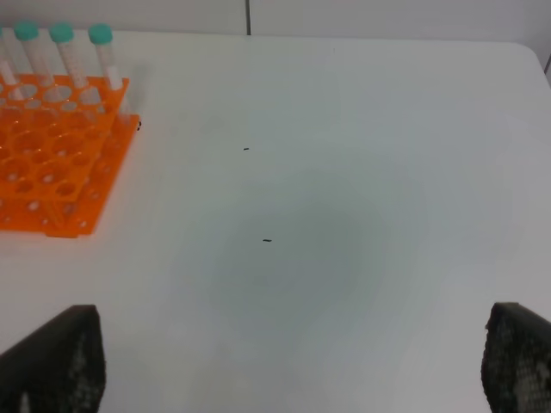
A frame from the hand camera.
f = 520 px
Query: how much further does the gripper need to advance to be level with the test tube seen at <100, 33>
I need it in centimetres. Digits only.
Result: 40.2
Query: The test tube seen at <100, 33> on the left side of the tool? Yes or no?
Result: Yes.
